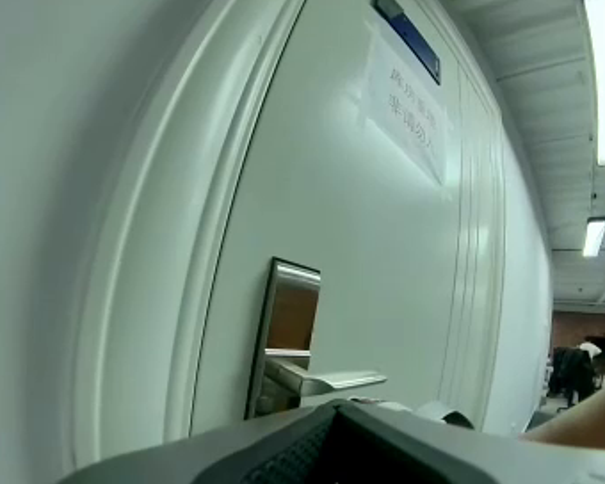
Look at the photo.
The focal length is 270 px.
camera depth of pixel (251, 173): 28.7 cm
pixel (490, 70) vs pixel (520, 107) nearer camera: pixel (490, 70)
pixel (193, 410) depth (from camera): 22.6 cm
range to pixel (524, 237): 123.6 cm
